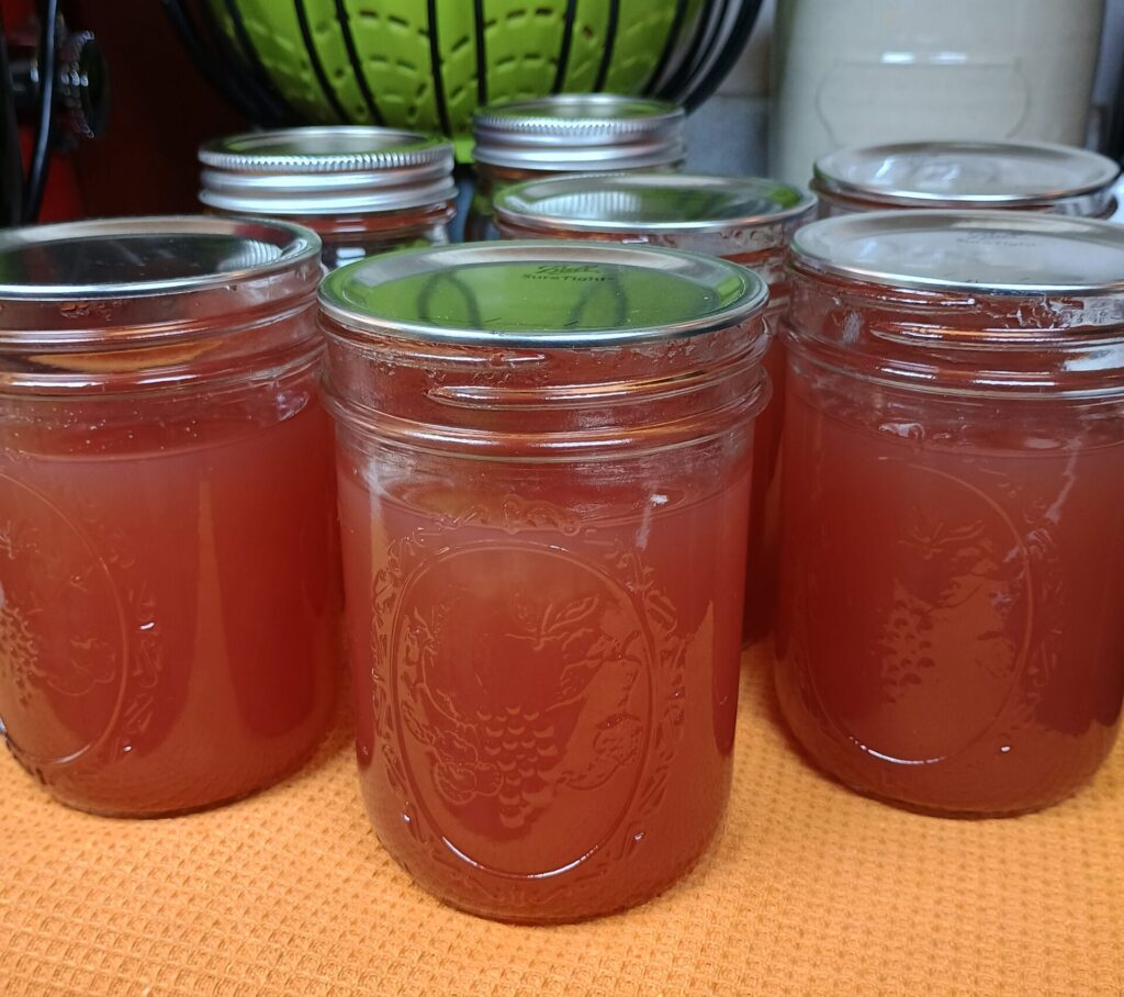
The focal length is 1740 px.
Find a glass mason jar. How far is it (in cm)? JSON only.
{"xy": [546, 562], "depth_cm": 25.3}
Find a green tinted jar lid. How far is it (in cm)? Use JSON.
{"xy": [543, 294], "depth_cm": 26.8}
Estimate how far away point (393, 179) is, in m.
0.344
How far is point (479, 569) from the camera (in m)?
0.255
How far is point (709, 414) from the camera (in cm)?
25.6
